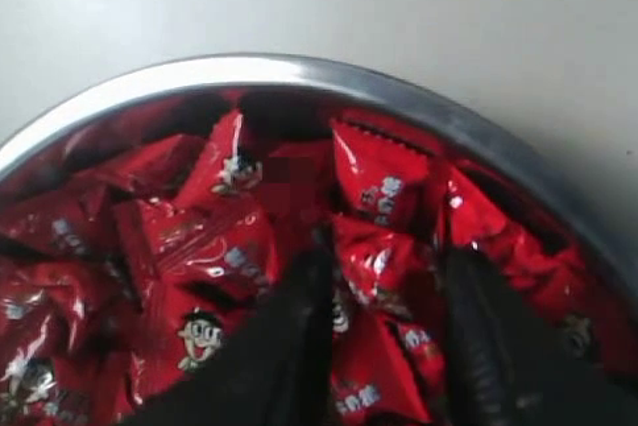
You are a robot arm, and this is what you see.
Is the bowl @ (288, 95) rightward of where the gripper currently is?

No

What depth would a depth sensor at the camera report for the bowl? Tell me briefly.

Estimated at 15.2 centimetres.

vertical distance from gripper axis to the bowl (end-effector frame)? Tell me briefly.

Looks like 2.5 centimetres up.

